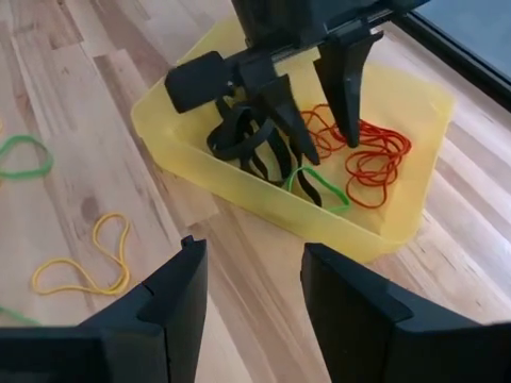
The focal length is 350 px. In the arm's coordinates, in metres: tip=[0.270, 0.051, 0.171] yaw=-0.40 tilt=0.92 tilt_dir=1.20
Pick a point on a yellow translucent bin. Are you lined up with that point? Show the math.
Yellow translucent bin: pixel (407, 105)
Going straight down, the gripper lands at: (247, 345)
Offset right in the picture ≈ 0.180 m
Offset up in the picture ≈ 0.237 m
Picture right, in the arm's axes = (cos(yaw), sin(yaw)) = (cos(-0.40), sin(-0.40)) = (0.921, -0.389)
Picture up, in the arm's axes = (-sin(yaw), cos(yaw)) = (0.389, 0.921)
Move = offset right × picture right + offset up × picture up = 0.180 × (0.921, -0.389) + 0.237 × (0.389, 0.921) = (0.258, 0.148) m
New position = tip + move = (0.270, 0.051) + (0.258, 0.148) = (0.528, 0.199) m
Length of the move = √(0.258² + 0.148²) = 0.297 m
Lined up (within 0.02 m)? 0.297 ≥ 0.02, so no
